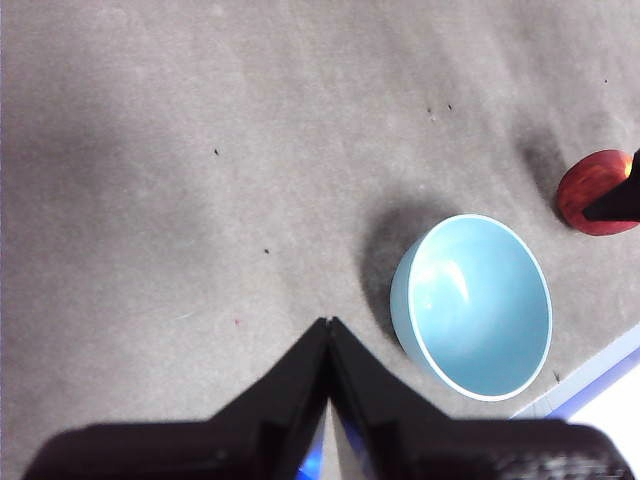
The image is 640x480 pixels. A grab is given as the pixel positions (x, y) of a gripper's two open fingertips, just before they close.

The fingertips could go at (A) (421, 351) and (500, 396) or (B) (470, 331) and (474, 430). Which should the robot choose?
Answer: B

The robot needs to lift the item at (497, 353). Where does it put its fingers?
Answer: [[357, 303], [423, 321]]

